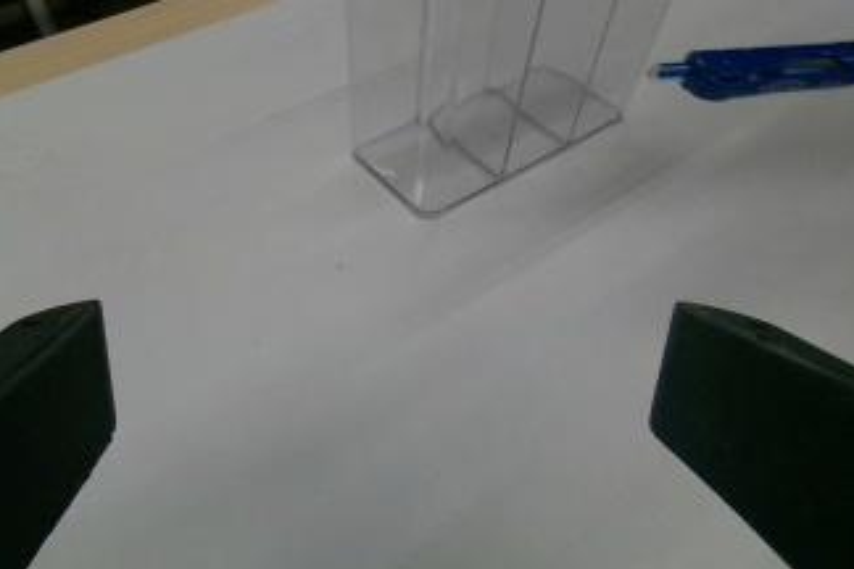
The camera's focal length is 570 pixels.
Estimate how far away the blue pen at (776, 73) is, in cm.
17.6
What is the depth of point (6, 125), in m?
0.30
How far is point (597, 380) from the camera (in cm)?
19.6
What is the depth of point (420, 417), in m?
0.19
